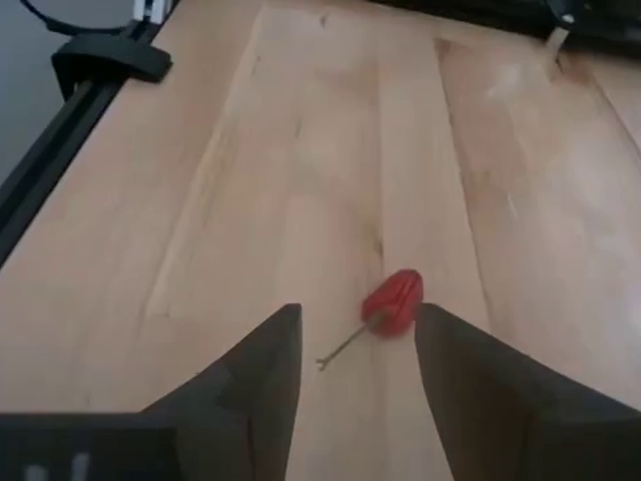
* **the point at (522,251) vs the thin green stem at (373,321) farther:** the point at (522,251)
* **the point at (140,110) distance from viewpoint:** 236 mm
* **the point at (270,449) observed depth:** 68 mm
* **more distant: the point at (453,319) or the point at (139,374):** the point at (139,374)
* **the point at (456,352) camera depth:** 81 mm
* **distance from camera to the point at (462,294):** 192 mm
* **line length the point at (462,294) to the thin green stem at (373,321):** 47 mm
